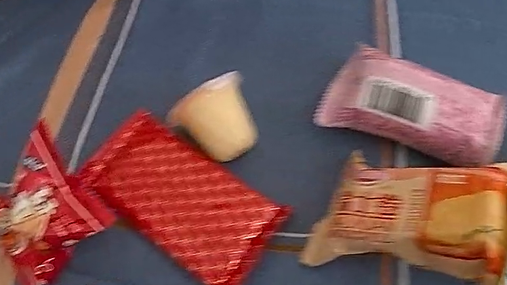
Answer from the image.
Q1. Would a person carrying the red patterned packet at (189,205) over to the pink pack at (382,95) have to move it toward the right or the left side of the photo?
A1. Right.

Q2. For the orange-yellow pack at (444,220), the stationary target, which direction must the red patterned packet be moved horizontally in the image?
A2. Right.

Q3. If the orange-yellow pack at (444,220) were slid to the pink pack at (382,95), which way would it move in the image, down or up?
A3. Up.

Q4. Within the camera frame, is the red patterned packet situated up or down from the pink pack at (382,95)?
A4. Down.

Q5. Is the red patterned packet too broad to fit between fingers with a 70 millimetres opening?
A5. No.

